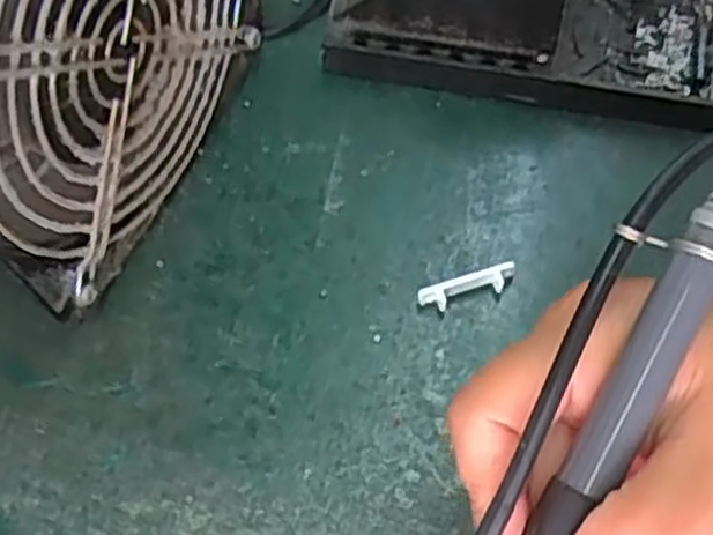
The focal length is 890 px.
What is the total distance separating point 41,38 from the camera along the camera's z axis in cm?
25.0

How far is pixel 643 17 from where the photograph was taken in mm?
375

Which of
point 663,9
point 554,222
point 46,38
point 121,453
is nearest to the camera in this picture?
point 46,38

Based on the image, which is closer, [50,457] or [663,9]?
[50,457]

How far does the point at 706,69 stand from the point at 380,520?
0.215 meters

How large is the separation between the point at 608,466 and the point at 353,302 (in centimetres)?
15.1

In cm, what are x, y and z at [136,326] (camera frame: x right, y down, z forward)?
(-8.0, 2.3, 32.9)

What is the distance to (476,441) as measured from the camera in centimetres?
20.2

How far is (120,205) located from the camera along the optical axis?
319mm

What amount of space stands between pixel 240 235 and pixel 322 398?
0.238ft

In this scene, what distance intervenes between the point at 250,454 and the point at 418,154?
0.443 feet

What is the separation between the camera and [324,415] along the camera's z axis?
0.312 meters

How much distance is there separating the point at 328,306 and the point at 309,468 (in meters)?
0.061

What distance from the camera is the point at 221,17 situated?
1.102 feet

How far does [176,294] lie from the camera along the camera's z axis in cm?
33.6

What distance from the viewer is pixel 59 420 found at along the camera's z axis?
12.42 inches

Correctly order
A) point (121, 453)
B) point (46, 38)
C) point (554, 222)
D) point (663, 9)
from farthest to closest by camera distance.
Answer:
1. point (663, 9)
2. point (554, 222)
3. point (121, 453)
4. point (46, 38)

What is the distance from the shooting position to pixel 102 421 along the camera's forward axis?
0.314m

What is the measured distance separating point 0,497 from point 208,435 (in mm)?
74

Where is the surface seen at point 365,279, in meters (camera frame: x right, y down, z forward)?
(0.004, 0.005, 0.333)

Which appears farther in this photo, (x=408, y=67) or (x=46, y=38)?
(x=408, y=67)

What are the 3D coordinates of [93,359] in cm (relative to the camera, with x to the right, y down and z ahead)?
(-9.5, 3.4, 32.4)

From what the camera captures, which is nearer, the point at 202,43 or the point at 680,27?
the point at 202,43
